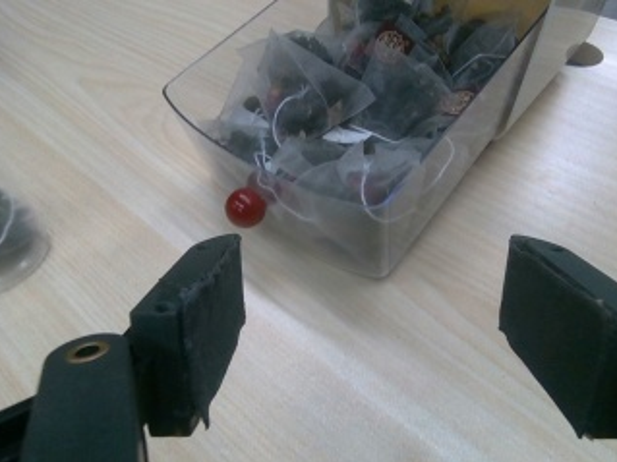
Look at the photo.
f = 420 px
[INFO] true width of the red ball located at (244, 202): 0.6 inches
